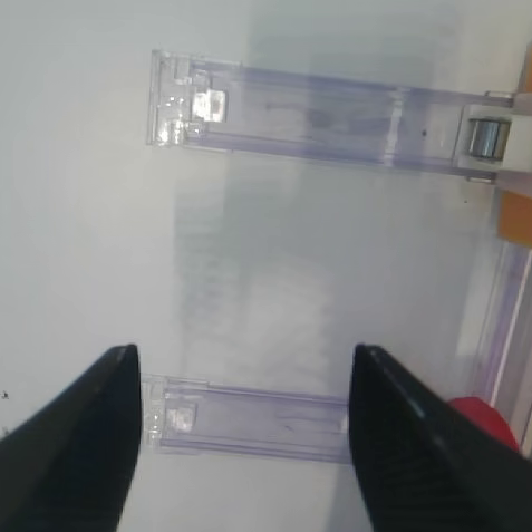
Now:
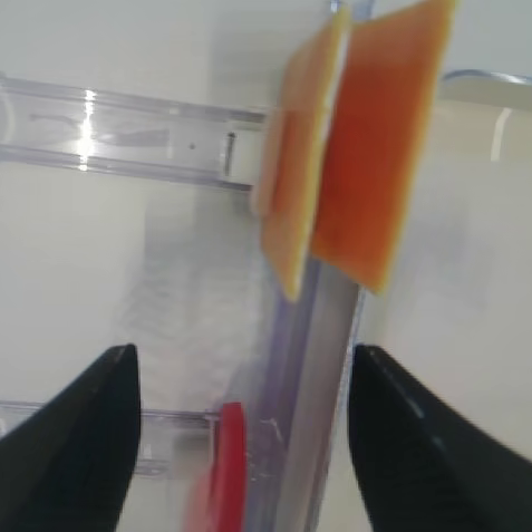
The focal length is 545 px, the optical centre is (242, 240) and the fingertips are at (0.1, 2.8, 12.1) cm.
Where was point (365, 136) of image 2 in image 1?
out of view
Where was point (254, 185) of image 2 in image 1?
out of view
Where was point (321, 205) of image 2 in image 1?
out of view
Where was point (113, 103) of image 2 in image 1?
[347, 90]
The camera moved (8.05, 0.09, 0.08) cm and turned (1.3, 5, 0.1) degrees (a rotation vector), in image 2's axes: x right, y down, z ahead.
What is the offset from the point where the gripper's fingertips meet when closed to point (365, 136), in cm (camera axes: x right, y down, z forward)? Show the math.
In image 1: out of view, so can't triangulate
Estimated depth ≈ 17.8 cm
Right of the camera = (x − centre x) × depth ÷ focal length = (365 − 242) × 17.8 ÷ 545 = 4.0 cm
Down from the camera = (y − centre y) × depth ÷ focal length = (136 − 240) × 17.8 ÷ 545 = -3.4 cm
Offset = (right, down, depth) − fingertips = (4.0, -3.4, 17.8) − (0.1, 2.8, 12.1) = (3.9, -6.2, 5.7) cm
Is that point where the fingertips would close? no
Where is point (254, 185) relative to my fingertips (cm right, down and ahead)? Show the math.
In image 1: out of view, so can't triangulate
Estimated depth ≈ 20.6 cm
Right of the camera = (x − centre x) × depth ÷ focal length = (254 − 242) × 20.6 ÷ 545 = 0.5 cm
Down from the camera = (y − centre y) × depth ÷ focal length = (185 − 240) × 20.6 ÷ 545 = -2.1 cm
Offset = (right, down, depth) − fingertips = (0.5, -2.1, 20.6) − (0.1, 2.8, 12.1) = (0.4, -4.9, 8.5) cm
Is that point where the fingertips would close? no
